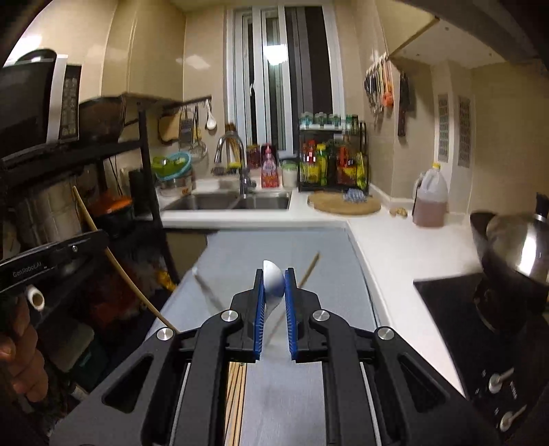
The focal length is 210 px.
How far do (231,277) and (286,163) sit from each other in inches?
35.85

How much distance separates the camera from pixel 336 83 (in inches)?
42.82

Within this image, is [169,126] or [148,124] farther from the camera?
[169,126]

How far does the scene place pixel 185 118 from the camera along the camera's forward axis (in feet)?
3.971

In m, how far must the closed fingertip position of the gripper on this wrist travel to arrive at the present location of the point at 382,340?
0.078

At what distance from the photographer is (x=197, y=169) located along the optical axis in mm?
1345

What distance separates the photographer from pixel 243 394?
0.827ft

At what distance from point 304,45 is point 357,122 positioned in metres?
0.671

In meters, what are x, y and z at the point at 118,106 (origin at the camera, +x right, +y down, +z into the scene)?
(-0.559, -0.426, 0.511)

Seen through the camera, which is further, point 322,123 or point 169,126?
point 169,126

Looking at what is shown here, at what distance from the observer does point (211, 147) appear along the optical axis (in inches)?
50.26

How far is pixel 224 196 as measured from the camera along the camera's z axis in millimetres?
1229

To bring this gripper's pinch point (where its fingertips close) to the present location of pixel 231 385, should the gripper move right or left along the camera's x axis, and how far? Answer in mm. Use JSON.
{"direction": "left", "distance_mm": 71}

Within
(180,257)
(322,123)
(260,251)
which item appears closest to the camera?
(260,251)

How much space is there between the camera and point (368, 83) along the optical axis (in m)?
0.859

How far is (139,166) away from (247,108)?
0.811 meters

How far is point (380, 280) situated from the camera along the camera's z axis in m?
0.425

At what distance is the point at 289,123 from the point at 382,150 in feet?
2.147

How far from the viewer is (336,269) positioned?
1.825 feet

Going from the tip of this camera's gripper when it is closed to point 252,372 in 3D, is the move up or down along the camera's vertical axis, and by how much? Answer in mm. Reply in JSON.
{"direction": "down", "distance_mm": 217}

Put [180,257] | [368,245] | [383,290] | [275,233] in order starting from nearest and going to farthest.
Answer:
[383,290] < [368,245] < [275,233] < [180,257]

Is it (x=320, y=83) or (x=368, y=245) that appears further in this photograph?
(x=320, y=83)

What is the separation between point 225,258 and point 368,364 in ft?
2.022

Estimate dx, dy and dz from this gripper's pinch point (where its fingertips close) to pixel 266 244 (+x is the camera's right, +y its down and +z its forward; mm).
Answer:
(-28, 30, 590)

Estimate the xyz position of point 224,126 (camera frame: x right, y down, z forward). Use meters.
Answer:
(-0.318, -0.629, 1.224)

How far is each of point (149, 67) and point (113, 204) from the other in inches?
31.21

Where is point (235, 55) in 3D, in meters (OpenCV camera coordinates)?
(-0.270, -1.195, 1.112)
